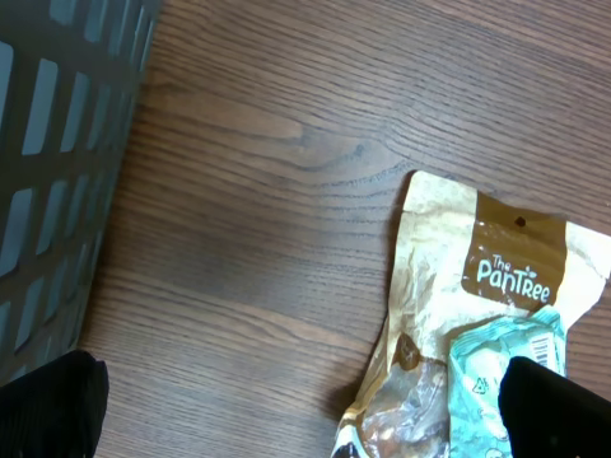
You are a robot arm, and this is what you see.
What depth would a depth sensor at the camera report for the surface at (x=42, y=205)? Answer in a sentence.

The surface at (x=42, y=205) lies at roughly 14.7 cm from the camera.

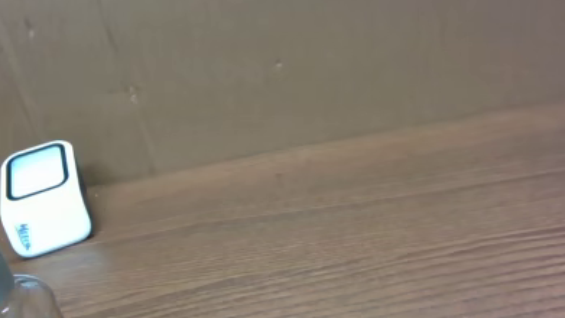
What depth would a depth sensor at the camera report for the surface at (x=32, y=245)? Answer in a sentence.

The surface at (x=32, y=245) lies at roughly 47.9 cm from the camera.

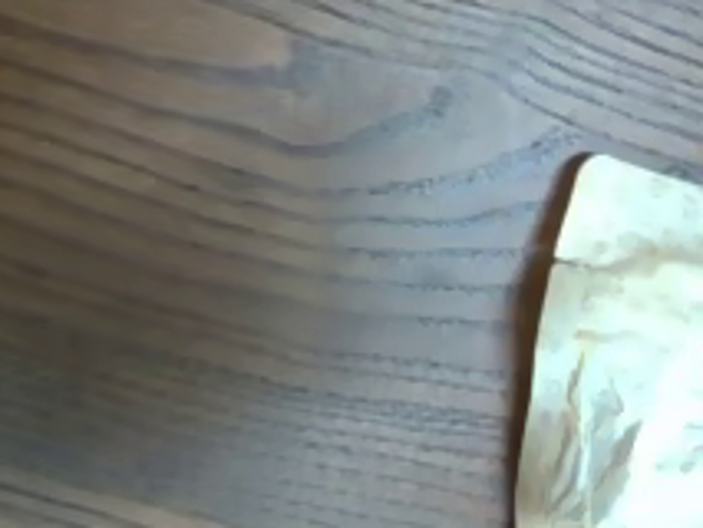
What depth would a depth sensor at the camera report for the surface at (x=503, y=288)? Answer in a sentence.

The surface at (x=503, y=288) lies at roughly 27.0 cm from the camera.

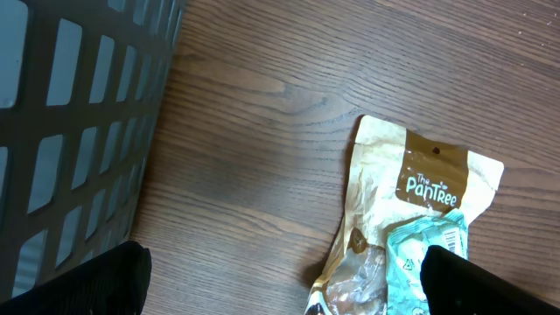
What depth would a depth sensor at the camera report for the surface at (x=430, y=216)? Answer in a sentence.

The surface at (x=430, y=216) lies at roughly 24.7 cm from the camera.

